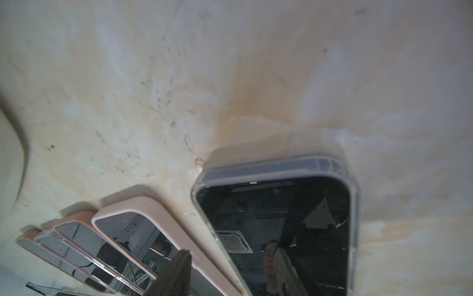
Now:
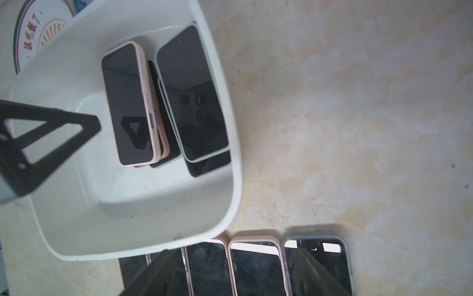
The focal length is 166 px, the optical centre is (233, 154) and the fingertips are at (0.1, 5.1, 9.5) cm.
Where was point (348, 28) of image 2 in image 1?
out of view
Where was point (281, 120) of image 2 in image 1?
out of view
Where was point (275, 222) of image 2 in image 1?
[127, 169]
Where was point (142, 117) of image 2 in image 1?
out of view
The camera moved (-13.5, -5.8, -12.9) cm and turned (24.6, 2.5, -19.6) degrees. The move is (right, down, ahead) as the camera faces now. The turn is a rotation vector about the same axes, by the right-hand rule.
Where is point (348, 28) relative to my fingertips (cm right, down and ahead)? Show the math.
In image 1: out of view, so can't triangulate
Depth by eye ≈ 18.2 cm
Right of the camera ≈ 12.6 cm
Down from the camera ≈ -12.9 cm
Offset = (right, down, depth) - fingertips = (12.6, -12.9, 18.2) - (0.1, 5.1, 9.5) = (12.5, -18.0, 8.7) cm
Between the fingers? no
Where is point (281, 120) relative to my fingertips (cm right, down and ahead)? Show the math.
In image 1: out of view, so can't triangulate
Depth by eye ≈ 21.0 cm
Right of the camera ≈ 6.1 cm
Down from the camera ≈ -4.0 cm
Offset = (right, down, depth) - fingertips = (6.1, -4.0, 21.0) - (0.1, 5.1, 9.5) = (6.0, -9.1, 11.5) cm
Between the fingers? no
